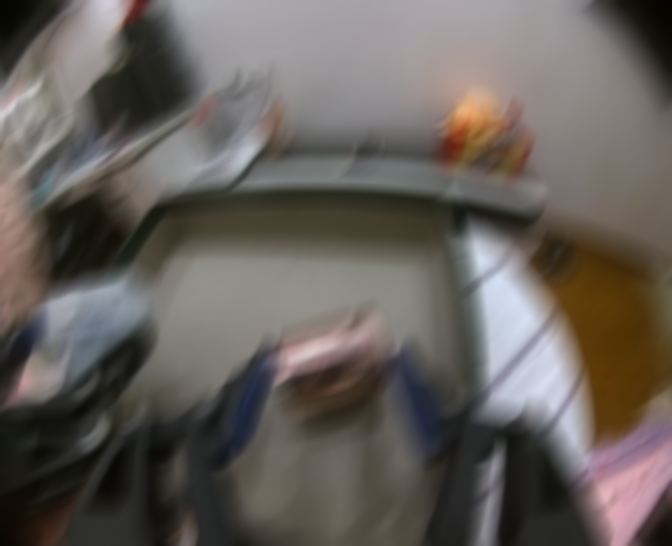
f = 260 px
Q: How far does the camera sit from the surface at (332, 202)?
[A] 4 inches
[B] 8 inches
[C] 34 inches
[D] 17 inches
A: B
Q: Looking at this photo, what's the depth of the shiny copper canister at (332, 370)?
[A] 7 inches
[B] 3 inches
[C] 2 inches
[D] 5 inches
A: D
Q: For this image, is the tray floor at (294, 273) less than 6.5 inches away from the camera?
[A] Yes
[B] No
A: B
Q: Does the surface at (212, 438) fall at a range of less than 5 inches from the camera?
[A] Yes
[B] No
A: A
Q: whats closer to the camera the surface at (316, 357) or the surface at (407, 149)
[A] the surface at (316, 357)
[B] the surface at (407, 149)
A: A
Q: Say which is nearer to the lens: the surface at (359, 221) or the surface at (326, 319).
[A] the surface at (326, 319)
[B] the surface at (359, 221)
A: A
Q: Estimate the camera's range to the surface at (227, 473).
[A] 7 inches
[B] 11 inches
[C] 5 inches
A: C
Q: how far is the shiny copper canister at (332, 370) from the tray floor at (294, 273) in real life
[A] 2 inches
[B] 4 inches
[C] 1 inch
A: B
